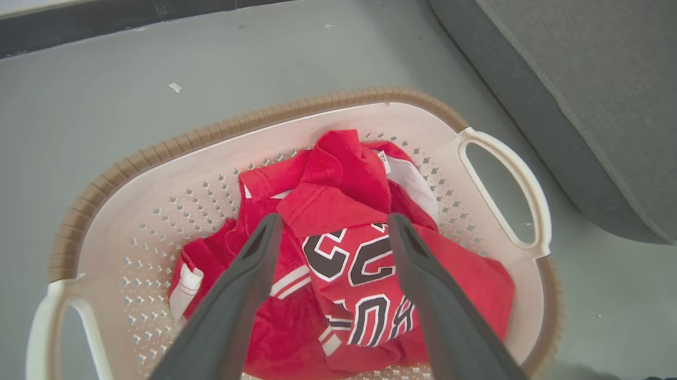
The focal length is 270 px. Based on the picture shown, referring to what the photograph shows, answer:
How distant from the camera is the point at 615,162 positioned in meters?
0.287

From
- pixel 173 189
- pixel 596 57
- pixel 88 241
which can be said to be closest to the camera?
pixel 88 241

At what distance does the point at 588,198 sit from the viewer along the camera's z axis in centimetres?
34.2

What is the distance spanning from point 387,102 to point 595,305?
448 millimetres

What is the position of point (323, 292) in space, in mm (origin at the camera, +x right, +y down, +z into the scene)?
(-10, 65, 172)

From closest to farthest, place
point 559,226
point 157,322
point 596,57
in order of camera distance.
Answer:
1. point 157,322
2. point 596,57
3. point 559,226

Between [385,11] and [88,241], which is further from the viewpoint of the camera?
[385,11]

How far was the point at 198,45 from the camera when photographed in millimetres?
342

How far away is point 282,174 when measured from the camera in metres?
0.201

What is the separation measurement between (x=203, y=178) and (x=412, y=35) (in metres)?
0.443

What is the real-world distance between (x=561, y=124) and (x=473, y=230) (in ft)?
0.728

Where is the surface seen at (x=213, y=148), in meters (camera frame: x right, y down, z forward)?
(-0.077, -0.026, 0.166)

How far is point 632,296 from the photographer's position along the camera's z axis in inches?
15.81

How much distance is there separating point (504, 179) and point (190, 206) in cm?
41.6

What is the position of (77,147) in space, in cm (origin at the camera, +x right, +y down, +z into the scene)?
(-26.9, -4.3, 26.6)

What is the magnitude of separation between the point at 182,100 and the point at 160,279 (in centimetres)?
20.9

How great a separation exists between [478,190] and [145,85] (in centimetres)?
37.2

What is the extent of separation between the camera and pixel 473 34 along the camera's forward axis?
0.378 meters

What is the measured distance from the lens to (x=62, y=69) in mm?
287

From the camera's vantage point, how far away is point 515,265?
200 mm

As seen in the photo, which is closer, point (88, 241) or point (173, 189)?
point (88, 241)

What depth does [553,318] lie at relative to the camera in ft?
0.563

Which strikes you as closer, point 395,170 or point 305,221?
point 305,221
